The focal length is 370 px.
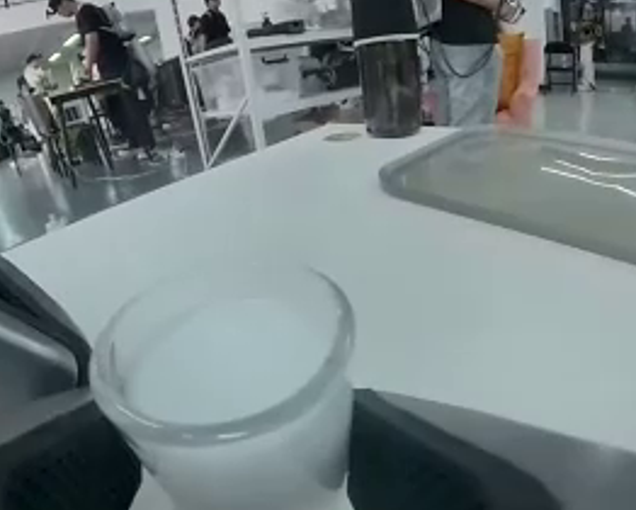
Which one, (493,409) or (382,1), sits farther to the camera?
(382,1)

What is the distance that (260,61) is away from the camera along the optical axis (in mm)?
1833

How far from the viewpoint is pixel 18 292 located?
0.355 ft

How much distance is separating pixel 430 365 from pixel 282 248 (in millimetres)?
143

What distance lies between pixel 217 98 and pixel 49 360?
2.32m

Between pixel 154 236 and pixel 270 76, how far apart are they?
1893 mm

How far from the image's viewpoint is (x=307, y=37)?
1.91 metres

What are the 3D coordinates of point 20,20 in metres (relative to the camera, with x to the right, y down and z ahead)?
(-5.683, -4.535, 4.830)

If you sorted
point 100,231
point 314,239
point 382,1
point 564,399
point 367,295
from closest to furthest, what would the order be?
point 564,399 → point 367,295 → point 314,239 → point 100,231 → point 382,1

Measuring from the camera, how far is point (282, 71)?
196.0 cm

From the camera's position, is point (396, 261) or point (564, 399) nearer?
point (564, 399)

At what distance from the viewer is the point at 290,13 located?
209.7cm

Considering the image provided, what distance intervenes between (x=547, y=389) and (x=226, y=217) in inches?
11.09

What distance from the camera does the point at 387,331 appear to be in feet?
0.62

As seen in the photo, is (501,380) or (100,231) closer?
(501,380)

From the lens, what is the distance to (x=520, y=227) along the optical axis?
0.25m

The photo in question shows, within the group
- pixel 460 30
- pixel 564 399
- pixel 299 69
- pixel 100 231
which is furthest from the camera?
pixel 299 69

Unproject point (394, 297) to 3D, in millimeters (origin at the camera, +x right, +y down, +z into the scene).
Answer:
(44, 24, 212)

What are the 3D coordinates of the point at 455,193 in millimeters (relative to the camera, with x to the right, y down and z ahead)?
(119, -51, 313)

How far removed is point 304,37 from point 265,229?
2.00 meters

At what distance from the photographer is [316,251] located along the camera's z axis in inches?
10.48

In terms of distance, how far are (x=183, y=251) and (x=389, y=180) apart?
197mm

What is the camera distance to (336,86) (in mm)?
2502
